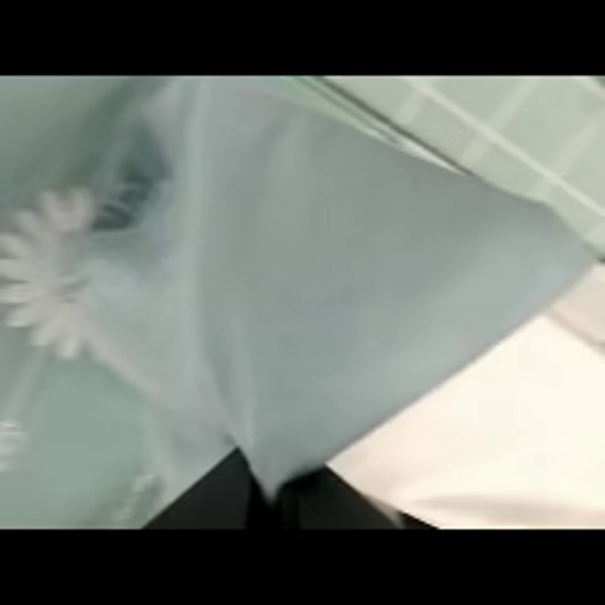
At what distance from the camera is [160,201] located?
1.364 feet

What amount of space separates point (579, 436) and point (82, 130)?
1.384ft

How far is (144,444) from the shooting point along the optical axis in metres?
0.48

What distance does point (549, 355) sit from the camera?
1.488ft

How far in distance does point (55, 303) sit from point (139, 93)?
0.15 meters

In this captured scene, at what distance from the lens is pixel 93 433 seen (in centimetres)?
47.3

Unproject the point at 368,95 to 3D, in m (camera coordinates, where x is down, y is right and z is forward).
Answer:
(-0.155, 0.068, 0.399)

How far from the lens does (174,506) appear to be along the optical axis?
0.466ft

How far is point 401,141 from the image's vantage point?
40.7 cm

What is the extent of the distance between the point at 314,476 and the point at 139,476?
353mm

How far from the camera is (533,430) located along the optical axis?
0.48 m

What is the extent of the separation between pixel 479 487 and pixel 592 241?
0.20 m

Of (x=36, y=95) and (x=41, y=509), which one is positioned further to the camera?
(x=41, y=509)

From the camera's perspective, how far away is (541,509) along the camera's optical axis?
0.50 m

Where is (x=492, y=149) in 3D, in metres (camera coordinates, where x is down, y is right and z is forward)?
(-0.123, 0.152, 0.408)

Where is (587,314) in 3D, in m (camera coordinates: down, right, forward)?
(-0.016, 0.231, 0.441)

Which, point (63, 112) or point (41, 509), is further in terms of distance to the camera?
point (41, 509)

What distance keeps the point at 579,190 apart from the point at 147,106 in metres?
0.29

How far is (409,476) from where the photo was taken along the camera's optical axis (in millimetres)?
493

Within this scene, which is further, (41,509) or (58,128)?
(41,509)

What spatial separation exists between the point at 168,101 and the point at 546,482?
39.9 centimetres
